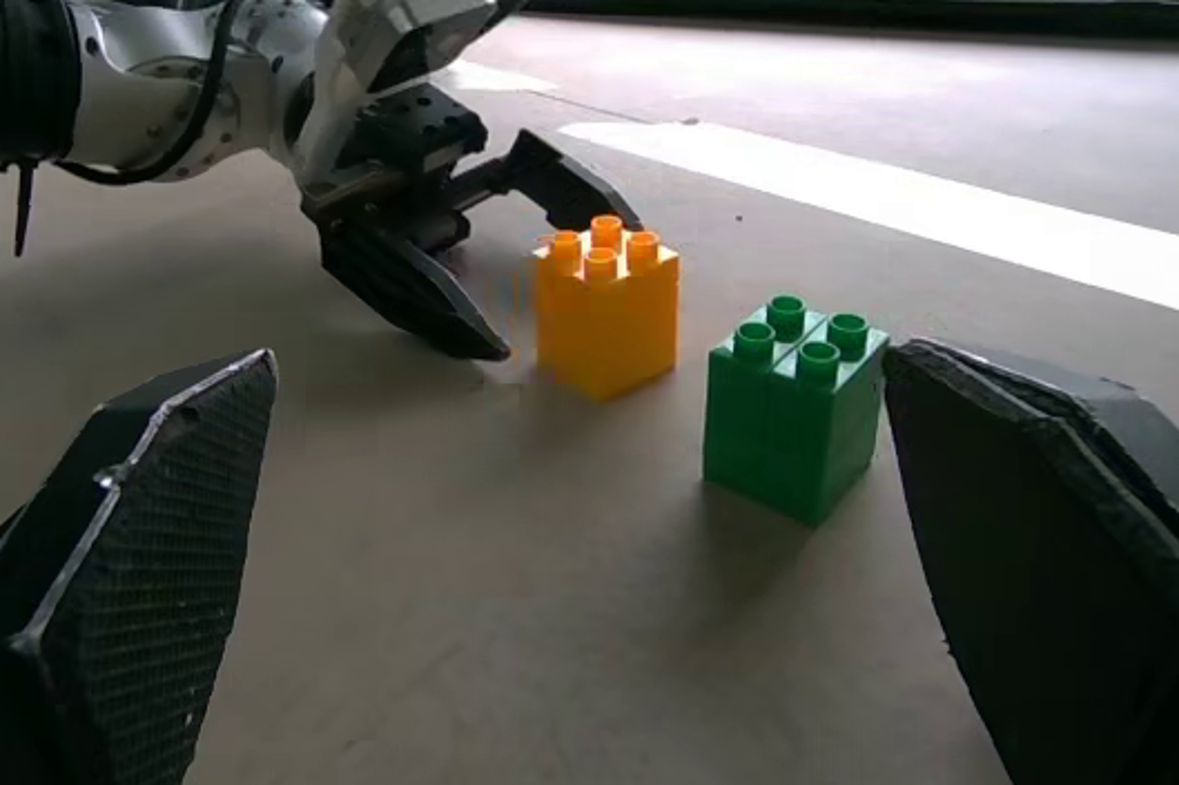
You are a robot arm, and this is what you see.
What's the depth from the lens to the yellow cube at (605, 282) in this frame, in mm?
242 millimetres.
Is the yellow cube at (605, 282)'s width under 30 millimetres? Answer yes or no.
No.
